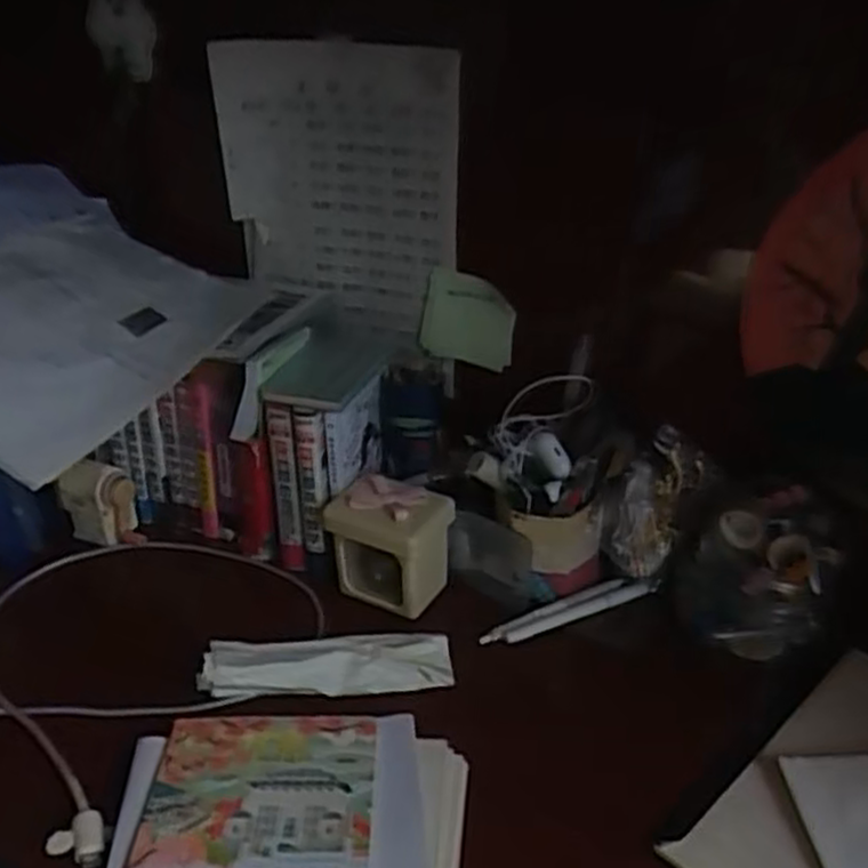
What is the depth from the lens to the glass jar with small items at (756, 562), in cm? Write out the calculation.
Edges: (668, 567), (845, 567)
Real span parallel to the image plane ≈ 13.6 cm
Apparent span = 845 - 668 = 177 px
Focal length ≈ 850 px
Distance = focal length * real span / apparent span = 850 * 13.6 / 177 = 65.3 cm
